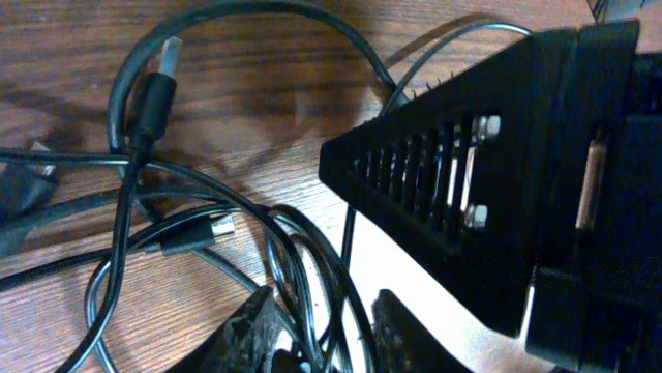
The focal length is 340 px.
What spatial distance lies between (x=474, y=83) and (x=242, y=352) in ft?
0.248

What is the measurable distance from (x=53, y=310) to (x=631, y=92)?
15.6cm

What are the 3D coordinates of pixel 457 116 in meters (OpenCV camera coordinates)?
(0.031, -0.017, 0.082)

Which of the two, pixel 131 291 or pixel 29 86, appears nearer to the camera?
pixel 29 86

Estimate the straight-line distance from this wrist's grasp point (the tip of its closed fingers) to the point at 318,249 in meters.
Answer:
0.034

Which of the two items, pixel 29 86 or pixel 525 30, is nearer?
pixel 29 86

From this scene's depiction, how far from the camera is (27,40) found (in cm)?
8.6

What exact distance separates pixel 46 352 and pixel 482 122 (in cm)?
14.3

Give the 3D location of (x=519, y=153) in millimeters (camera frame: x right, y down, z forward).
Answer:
(39, -7, 69)

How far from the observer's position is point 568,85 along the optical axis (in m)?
0.064

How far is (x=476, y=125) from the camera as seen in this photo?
0.080 metres

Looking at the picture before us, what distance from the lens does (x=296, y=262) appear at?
0.412 ft

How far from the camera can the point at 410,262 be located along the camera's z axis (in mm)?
190

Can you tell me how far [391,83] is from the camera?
0.490 feet

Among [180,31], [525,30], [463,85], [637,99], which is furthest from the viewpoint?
[525,30]

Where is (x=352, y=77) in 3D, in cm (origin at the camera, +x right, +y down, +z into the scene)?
(0.9, -4.6, 14.1)

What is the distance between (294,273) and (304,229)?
18 mm

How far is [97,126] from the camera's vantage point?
9.8 centimetres

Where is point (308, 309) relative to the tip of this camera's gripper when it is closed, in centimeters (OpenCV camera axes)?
(-0.8, 1.4, 3.7)

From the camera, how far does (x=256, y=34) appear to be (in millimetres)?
116

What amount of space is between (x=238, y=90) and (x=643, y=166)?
109 millimetres

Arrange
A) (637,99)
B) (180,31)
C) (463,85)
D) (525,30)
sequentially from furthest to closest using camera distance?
(525,30), (180,31), (463,85), (637,99)

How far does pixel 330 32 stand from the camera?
5.16 inches

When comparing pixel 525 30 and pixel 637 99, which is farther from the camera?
pixel 525 30

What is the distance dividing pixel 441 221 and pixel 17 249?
4.65 inches

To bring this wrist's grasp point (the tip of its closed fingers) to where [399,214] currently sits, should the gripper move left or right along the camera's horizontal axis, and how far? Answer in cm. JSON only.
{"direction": "right", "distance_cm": 2.1}

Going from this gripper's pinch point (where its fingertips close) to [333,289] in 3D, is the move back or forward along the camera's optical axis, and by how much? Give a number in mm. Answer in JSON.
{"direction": "forward", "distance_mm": 30}
